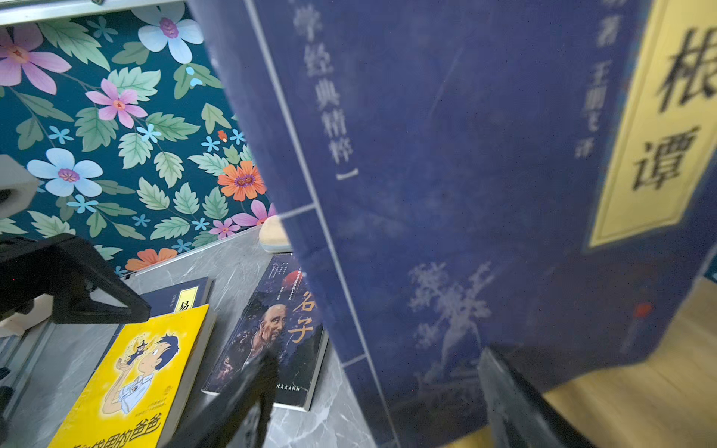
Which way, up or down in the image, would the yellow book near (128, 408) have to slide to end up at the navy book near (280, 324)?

up

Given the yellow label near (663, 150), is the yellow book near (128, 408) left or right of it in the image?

left

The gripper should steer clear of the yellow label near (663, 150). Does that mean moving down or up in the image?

down

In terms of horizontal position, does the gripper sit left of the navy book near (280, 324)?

no

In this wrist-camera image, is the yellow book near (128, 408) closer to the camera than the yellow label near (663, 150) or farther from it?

farther

